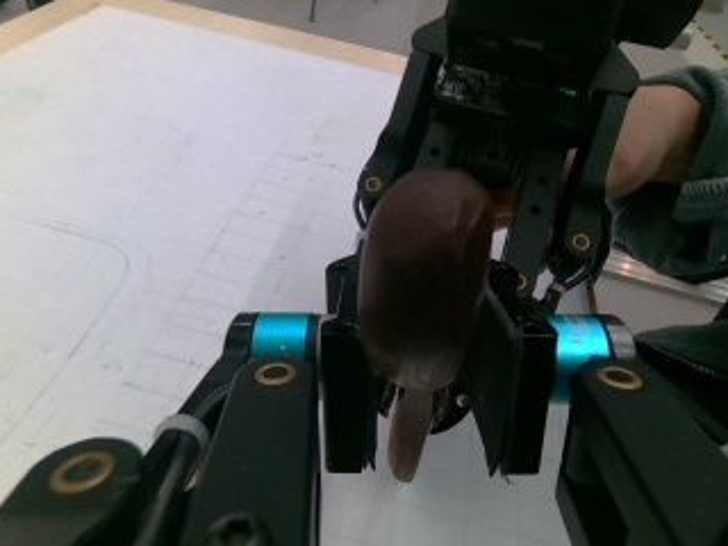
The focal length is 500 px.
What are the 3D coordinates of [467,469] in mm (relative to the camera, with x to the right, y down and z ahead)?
(49, 93, 231)

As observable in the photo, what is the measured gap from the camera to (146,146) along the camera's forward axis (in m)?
0.367

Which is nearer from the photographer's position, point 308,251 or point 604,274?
point 308,251

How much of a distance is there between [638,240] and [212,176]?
277mm

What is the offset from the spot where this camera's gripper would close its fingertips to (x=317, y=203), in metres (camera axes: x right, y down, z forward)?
(-0.044, -0.057, 0.238)

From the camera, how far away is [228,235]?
31.5 centimetres

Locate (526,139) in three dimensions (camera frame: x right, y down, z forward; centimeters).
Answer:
(5.5, -4.5, 16.5)

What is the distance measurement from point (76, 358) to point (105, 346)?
0.54 inches

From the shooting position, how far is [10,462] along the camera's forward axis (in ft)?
0.665

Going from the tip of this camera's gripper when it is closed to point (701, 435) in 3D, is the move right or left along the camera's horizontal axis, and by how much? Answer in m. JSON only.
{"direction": "right", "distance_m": 0.028}

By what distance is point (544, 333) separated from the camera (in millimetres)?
75

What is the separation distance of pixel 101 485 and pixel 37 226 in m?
0.299

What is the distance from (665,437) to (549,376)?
21 mm

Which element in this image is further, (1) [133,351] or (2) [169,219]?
(2) [169,219]

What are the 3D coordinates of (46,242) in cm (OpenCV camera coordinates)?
(-18.5, -1.8, 28.8)

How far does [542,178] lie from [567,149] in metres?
0.016

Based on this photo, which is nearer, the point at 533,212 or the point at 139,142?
the point at 533,212

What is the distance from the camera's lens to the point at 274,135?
1.332ft

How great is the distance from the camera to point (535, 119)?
0.514 ft

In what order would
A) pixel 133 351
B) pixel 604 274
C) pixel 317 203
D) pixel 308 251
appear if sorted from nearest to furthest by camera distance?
pixel 133 351, pixel 308 251, pixel 317 203, pixel 604 274

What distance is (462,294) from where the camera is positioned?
7.4 cm

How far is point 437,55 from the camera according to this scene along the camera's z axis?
16.3cm

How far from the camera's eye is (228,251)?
306 millimetres

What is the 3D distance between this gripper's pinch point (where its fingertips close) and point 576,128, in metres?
0.090

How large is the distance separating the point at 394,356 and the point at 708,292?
5.552ft

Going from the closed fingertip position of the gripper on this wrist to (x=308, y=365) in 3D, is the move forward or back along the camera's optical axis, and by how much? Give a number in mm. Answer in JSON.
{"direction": "back", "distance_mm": 42}

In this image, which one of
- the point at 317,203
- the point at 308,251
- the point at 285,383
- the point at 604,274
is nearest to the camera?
the point at 285,383
